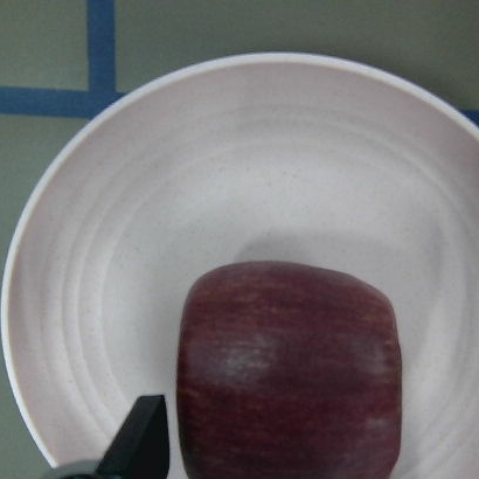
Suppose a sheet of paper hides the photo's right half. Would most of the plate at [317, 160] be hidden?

yes

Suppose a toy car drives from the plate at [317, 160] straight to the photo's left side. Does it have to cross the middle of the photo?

yes

